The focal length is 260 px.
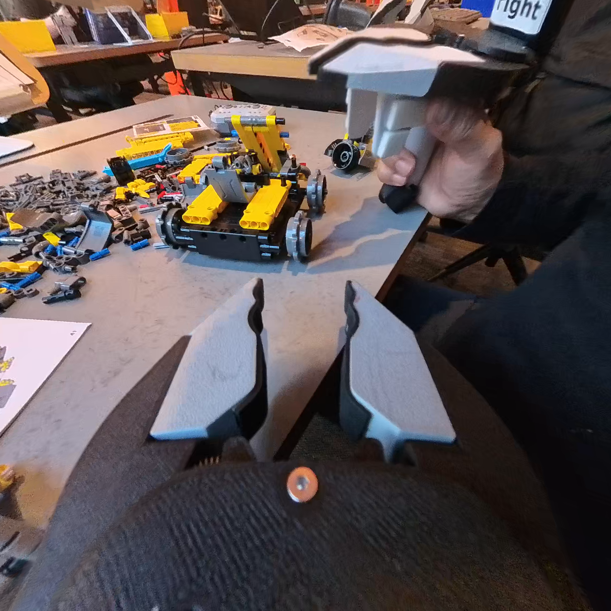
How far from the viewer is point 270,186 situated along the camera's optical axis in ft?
0.749

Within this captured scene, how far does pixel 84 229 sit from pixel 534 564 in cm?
33.6

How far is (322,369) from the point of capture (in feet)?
0.504

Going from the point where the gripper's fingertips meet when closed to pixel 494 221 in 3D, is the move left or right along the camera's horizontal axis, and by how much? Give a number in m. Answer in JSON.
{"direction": "right", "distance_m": 0.185}

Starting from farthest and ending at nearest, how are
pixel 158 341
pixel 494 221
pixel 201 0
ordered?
pixel 201 0
pixel 494 221
pixel 158 341

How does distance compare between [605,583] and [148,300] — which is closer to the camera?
[605,583]

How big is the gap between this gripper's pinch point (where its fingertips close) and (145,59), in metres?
2.312

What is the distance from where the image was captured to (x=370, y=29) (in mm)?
163

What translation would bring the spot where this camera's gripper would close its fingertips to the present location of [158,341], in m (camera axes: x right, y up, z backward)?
(-0.098, -0.039, -0.018)

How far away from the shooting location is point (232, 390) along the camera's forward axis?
7.2cm

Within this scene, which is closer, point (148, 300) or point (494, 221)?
point (148, 300)

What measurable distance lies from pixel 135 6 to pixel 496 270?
7.795 ft

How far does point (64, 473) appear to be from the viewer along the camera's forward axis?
0.122 metres

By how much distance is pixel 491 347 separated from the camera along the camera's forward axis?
0.149 metres

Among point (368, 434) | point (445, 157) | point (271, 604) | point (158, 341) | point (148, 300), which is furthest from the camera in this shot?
point (445, 157)

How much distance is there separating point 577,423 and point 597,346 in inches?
1.35

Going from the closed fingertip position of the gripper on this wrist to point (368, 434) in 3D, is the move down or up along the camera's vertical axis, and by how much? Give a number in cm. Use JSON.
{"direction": "down", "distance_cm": 5.0}

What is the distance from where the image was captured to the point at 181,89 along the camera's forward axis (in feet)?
9.002

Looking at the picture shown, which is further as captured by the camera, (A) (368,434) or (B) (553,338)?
(B) (553,338)

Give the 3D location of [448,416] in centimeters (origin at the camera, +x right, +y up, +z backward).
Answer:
(3.7, -2.9, -6.6)

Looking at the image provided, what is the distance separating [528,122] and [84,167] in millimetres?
990

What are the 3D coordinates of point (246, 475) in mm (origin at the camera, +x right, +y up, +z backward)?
(-12, -34, -51)

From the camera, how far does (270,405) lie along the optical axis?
14.1cm

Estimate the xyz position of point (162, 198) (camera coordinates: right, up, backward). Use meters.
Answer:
(-0.164, 0.123, -0.294)

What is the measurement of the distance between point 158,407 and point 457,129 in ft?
0.800

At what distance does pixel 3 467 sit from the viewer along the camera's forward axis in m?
0.120

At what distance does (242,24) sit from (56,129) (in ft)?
1.776
